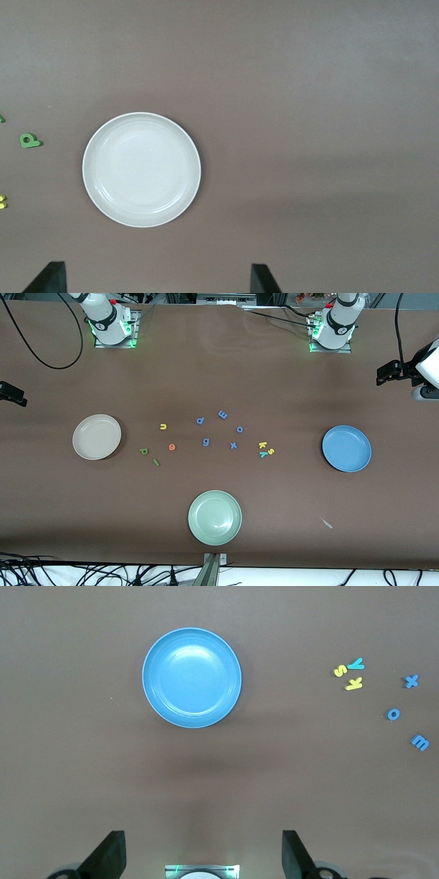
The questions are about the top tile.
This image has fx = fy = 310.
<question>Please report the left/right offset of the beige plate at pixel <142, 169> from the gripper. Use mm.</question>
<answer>Should be 55 mm left.</answer>
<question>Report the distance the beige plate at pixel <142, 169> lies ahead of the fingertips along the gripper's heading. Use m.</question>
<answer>That'd be 0.384 m.</answer>
